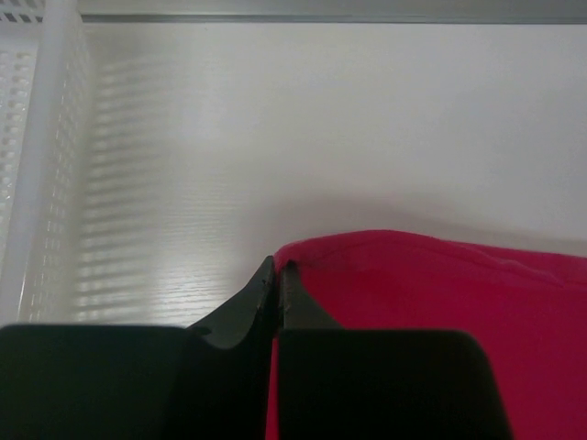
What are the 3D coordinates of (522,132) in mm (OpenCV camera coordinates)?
(197, -78, 307)

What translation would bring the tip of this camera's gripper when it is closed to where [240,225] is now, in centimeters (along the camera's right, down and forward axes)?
(-3.4, -1.5, 12.4)

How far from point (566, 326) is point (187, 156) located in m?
0.313

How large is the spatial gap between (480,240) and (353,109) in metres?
0.148

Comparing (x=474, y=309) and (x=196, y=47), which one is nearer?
(x=474, y=309)

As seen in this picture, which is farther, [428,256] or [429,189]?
[429,189]

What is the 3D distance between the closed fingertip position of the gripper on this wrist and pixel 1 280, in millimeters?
122

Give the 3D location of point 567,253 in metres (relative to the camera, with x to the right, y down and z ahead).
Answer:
(0.229, 0.025, 0.298)

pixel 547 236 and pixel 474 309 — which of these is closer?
pixel 474 309

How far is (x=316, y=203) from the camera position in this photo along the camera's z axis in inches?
11.07

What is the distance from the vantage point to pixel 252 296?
100 mm

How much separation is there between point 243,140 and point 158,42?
4.12 inches

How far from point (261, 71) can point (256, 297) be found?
0.780 feet

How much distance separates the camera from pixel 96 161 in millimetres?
268

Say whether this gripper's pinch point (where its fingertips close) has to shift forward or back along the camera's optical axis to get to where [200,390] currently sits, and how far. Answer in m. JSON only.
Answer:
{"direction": "back", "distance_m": 0.110}

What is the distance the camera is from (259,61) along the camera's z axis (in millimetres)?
290

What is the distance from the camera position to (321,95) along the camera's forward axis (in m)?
0.292

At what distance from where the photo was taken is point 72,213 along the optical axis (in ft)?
0.855

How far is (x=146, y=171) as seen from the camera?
0.889ft

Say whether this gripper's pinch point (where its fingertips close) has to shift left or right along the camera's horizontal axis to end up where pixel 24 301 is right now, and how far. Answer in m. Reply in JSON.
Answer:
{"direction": "left", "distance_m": 0.117}

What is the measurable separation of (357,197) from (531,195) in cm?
15.1

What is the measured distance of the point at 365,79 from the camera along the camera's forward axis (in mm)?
298

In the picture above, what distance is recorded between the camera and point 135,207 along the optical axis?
26.7 centimetres

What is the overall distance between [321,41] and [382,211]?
5.89 inches

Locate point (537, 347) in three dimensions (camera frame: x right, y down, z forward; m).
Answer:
(0.180, 0.092, 0.262)
